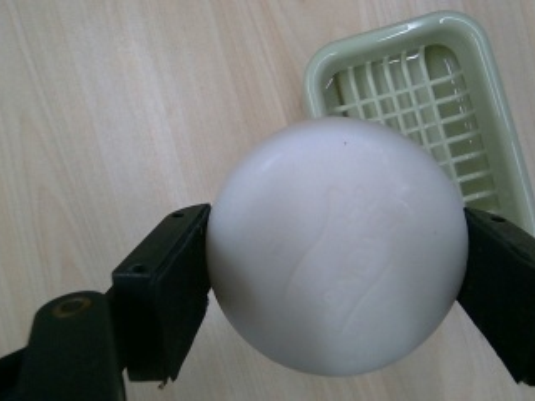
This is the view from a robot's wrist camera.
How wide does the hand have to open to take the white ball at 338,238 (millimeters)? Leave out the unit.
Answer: 60
